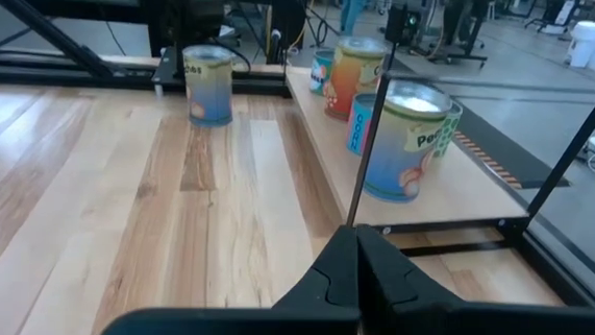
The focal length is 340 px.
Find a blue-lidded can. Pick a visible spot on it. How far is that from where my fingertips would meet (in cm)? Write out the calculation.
Where the fingertips would meet: pixel (349, 242), depth ≈ 10.9 cm
Blue-lidded can: pixel (323, 62), depth ≈ 52.2 cm
Forward = object depth - fingertip depth = 52.2 - 10.9 = 41.3 cm
Right of the fingertips ≈ 0.1 cm
Down from the fingertips ≈ -20.7 cm
Distance = √(forward² + right² + down²) = √(41.3² + 0.1² + (-20.7)²) = 46.2 cm
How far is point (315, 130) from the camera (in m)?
0.45
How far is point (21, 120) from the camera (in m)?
0.45
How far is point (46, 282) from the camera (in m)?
0.27
